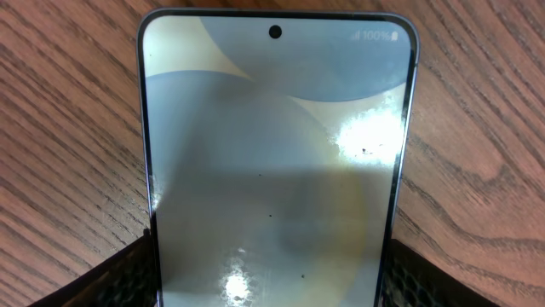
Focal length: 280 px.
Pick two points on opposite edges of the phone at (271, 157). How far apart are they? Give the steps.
Physical size: about 7.6 cm
Edges: (146, 157), (402, 157)
Apparent size = 402 - 146 = 256 px
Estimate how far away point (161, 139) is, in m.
0.08
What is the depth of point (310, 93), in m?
0.07
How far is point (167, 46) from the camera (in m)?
0.07
